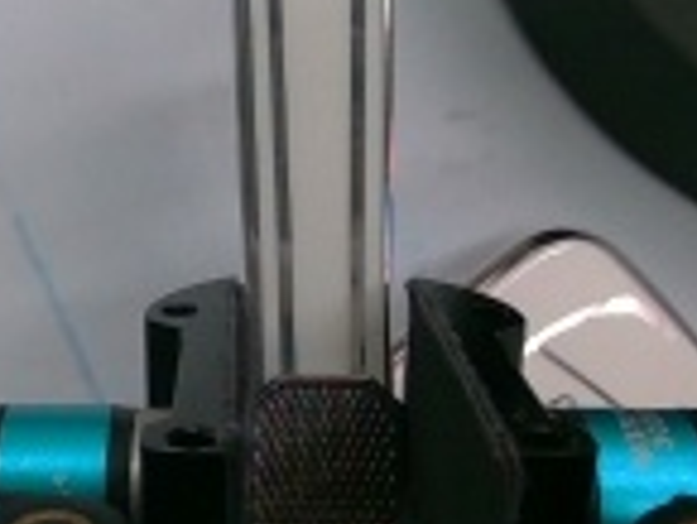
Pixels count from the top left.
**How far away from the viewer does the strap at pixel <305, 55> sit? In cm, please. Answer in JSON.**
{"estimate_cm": 9.2}

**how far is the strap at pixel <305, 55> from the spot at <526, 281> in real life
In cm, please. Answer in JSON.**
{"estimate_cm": 7.6}

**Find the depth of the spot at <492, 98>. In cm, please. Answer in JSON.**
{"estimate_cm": 17.7}

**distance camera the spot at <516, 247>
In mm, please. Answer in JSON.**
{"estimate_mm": 169}

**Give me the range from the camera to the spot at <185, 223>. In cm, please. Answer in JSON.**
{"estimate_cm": 16.5}

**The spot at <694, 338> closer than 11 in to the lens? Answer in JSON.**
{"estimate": true}

